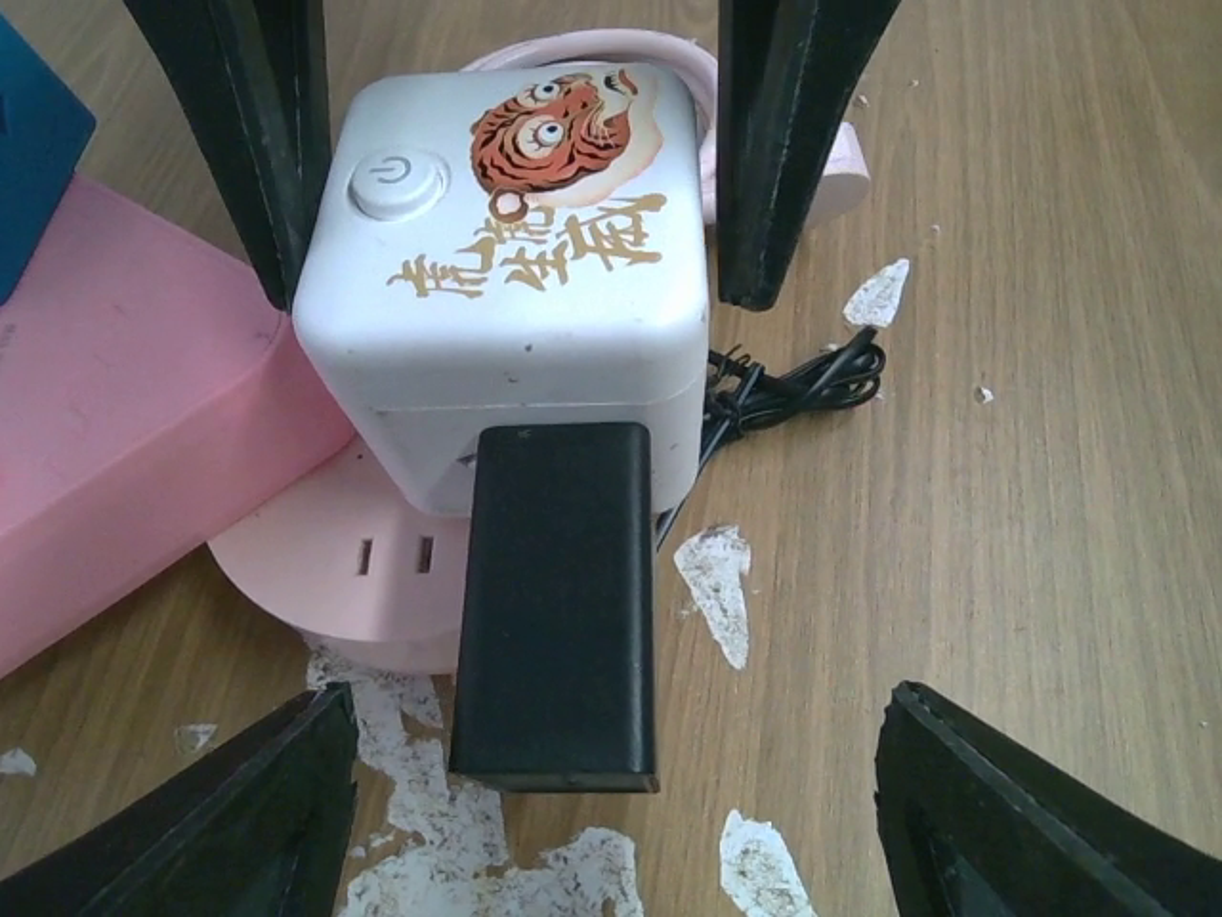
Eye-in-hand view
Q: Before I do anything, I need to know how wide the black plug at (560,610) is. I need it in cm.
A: About 2.4 cm
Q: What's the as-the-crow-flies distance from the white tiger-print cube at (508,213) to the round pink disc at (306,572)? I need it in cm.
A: About 8.7 cm
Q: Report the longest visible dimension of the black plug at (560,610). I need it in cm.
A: About 4.8 cm
